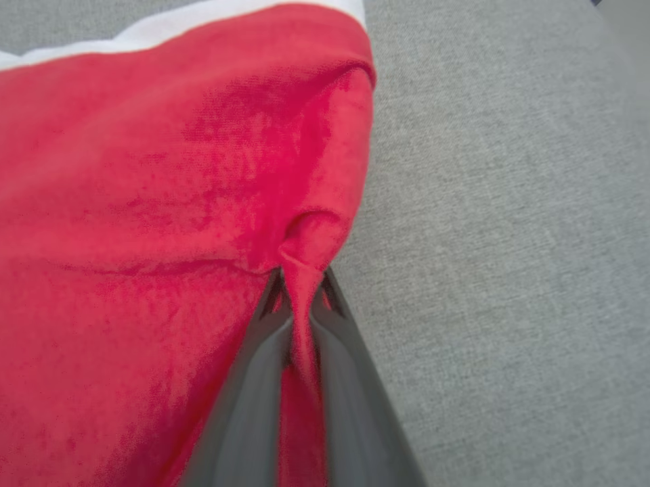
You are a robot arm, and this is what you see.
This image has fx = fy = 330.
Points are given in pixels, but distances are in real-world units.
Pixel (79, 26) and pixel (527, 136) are 21.4 centimeters apart.
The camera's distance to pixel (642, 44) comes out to 17.8 centimeters.
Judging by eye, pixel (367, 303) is 12.6 centimeters from the camera.
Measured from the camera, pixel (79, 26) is 14.4 centimeters away.
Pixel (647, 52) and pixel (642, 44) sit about 0.5 centimeters from each other.
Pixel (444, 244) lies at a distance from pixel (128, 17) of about 17.9 centimeters.
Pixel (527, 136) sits 15.2 centimeters from the camera.
